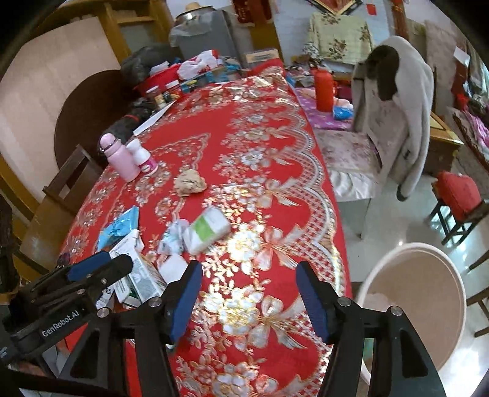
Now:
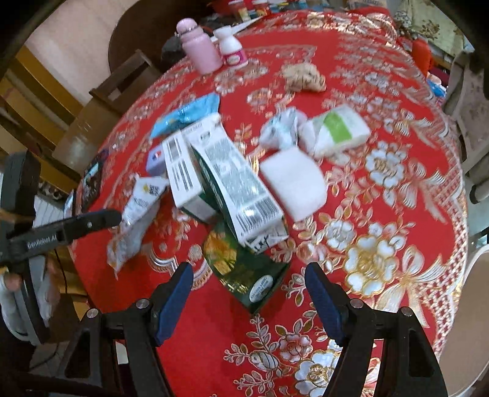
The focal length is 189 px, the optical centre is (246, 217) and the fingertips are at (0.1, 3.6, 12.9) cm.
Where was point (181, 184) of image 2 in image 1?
[119, 288]
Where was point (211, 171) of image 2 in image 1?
[131, 280]
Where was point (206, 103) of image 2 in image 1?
[129, 219]
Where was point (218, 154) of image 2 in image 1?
[134, 269]
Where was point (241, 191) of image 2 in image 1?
[146, 291]
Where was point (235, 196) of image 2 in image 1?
[144, 294]
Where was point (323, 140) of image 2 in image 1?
[194, 243]
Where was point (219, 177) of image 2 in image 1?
[135, 284]
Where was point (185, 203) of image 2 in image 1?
[123, 300]
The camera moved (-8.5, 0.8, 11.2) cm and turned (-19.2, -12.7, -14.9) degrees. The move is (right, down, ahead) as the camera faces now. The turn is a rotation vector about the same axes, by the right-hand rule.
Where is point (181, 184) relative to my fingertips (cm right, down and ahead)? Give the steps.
Same point in image 1: (119, 288)
Lens distortion: too large to triangulate
Estimated depth ≈ 15.3 cm
Right of the camera ≈ -5.5 cm
Down from the camera ≈ -2.7 cm
From the fingertips = (right, down, depth) - fingertips = (-5.5, -2.7, 15.3) - (0.1, 3.6, 12.9) = (-5.6, -6.3, 2.4) cm
Between the fingers? no
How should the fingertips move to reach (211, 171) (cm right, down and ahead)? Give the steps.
Same point in image 1: (131, 280)
Lens distortion: too large to triangulate
Estimated depth ≈ 14.5 cm
Right of the camera = (x - centre x) * depth / focal length = (211 - 246) * 14.5 / 189 = -2.7 cm
Down from the camera = (y - centre y) * depth / focal length = (171 - 217) * 14.5 / 189 = -3.5 cm
From the fingertips = (right, down, depth) - fingertips = (-2.7, -3.5, 14.5) - (0.1, 3.6, 12.9) = (-2.8, -7.1, 1.6) cm
Between the fingers? no
